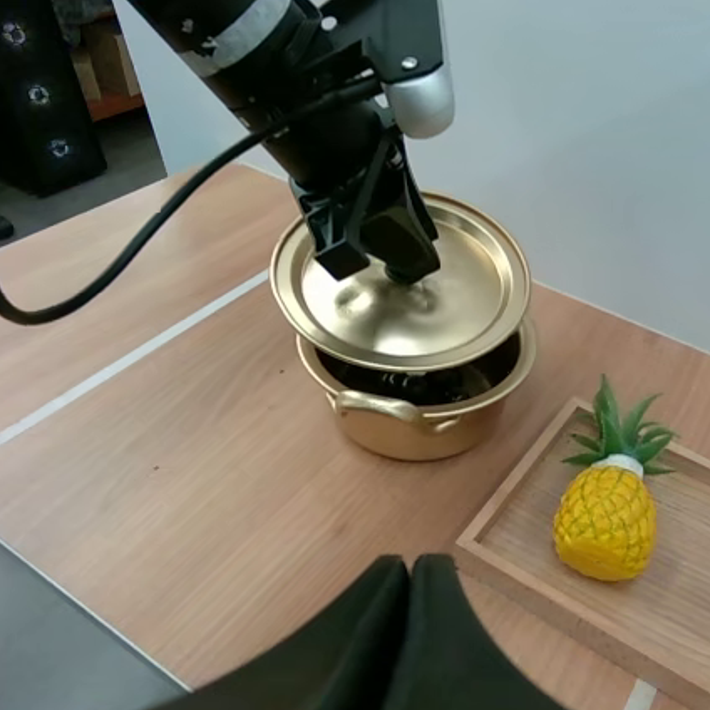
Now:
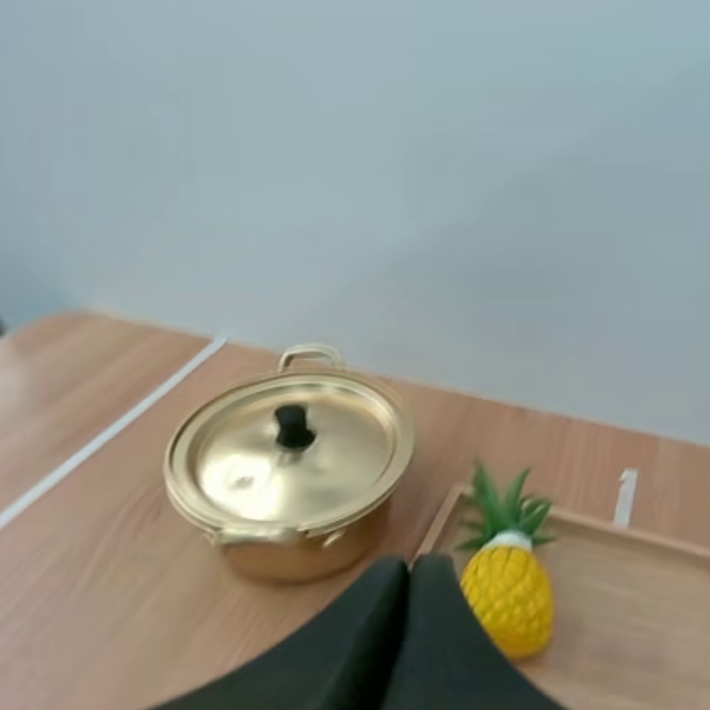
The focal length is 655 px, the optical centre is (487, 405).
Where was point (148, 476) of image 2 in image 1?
[280, 329]
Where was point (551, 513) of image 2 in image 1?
[669, 445]
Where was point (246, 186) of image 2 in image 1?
hidden
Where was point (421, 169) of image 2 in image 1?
[603, 55]
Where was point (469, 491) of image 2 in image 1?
[588, 406]
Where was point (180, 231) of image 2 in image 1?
hidden
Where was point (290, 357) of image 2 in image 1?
hidden
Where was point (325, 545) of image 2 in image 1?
[437, 428]
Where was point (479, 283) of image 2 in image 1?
[639, 192]
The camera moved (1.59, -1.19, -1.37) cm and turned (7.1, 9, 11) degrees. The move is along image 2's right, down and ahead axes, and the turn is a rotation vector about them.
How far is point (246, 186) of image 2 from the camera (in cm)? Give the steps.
In image 1: hidden, so can't triangulate
Depth by eye ≈ 58.5 cm
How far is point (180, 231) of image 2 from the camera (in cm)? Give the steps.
In image 1: hidden, so can't triangulate
Depth by eye ≈ 63.6 cm
